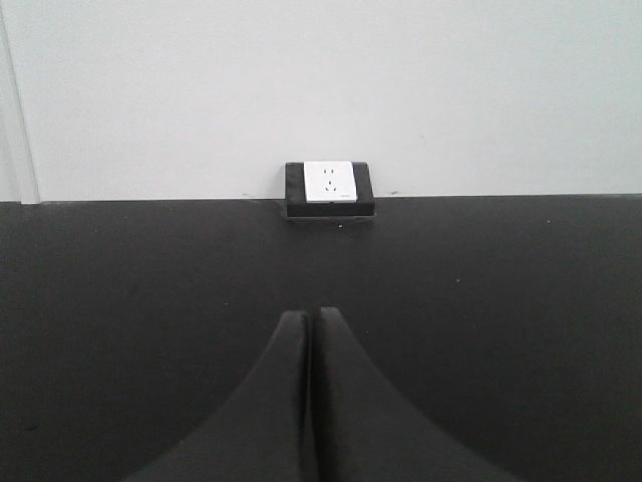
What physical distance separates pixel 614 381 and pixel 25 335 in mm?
579

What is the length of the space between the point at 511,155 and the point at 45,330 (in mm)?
783

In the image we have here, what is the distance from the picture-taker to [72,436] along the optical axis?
0.396 m

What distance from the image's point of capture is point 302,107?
0.836 metres

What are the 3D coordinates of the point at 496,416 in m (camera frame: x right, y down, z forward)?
(0.158, 0.168, 0.422)

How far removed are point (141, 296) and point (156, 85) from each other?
378mm

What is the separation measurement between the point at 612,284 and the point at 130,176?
745mm

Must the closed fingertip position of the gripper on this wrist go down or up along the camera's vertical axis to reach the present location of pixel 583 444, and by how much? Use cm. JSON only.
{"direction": "down", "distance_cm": 15.0}

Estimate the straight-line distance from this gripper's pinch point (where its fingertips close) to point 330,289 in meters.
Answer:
0.490

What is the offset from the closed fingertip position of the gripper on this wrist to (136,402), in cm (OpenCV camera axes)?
(-15.0, 12.9, 30.9)

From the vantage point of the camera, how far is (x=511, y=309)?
0.573m

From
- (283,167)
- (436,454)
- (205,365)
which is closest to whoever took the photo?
(436,454)

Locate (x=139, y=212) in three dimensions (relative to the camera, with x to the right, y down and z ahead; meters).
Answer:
(-0.281, -0.009, 0.821)

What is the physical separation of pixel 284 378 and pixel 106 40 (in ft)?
2.647

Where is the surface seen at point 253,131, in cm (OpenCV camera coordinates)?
(-9.7, -14.8, 84.5)

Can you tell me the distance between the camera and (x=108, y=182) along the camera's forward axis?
85.7 centimetres

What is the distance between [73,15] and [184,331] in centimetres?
52.9

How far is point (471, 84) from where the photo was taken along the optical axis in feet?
2.776

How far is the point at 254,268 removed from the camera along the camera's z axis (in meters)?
0.653

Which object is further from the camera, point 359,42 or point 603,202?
point 603,202

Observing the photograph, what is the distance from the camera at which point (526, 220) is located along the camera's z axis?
82.0cm

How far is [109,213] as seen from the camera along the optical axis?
2.672 ft

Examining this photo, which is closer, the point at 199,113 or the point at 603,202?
the point at 199,113

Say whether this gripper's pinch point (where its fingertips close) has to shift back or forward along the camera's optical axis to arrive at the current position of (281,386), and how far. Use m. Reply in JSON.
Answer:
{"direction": "back", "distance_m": 0.039}

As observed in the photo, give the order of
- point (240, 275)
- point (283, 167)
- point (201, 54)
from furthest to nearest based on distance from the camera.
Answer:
point (283, 167) → point (201, 54) → point (240, 275)

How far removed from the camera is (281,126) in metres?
0.846
